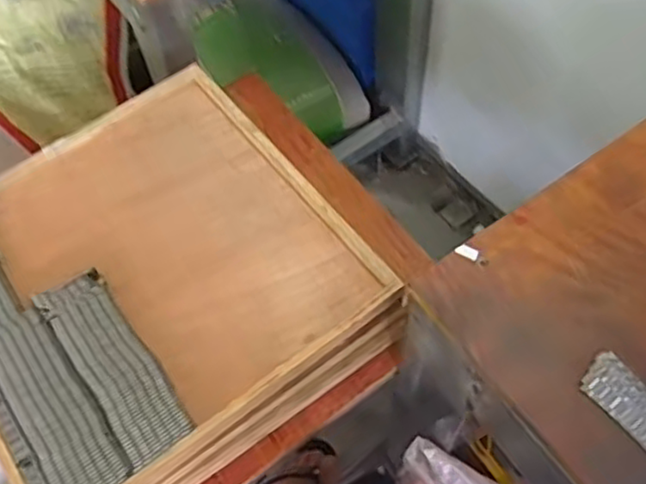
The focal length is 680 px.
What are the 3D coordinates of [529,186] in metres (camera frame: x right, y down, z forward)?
(0.388, -0.106, 1.276)

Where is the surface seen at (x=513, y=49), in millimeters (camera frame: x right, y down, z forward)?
(312, -315, 1098)

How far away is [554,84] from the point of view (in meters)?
1.069

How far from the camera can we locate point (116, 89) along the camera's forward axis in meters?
1.325

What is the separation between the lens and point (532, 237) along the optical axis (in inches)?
24.10

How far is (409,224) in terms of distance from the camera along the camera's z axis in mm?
1521

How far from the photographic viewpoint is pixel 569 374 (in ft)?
1.825

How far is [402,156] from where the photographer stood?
1.577m

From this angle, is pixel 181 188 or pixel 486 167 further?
pixel 486 167

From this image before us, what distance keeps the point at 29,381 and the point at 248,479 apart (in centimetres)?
25.9

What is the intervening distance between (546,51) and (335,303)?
59.2cm

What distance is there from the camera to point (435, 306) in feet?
1.923

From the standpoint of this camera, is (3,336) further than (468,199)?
No

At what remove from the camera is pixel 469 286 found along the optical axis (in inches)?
23.29

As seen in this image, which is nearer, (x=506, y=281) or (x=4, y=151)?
(x=506, y=281)

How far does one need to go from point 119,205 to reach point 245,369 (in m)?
0.251

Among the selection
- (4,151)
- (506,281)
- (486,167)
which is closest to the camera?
(506,281)

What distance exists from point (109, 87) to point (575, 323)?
103.5 centimetres

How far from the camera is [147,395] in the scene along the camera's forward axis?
652 millimetres

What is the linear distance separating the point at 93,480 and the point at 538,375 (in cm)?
39.6

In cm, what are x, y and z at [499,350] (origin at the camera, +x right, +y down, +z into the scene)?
(14.4, 8.8, 56.3)

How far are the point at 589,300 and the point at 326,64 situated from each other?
3.138ft

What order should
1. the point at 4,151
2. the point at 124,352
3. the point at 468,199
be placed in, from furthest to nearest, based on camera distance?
the point at 468,199, the point at 4,151, the point at 124,352
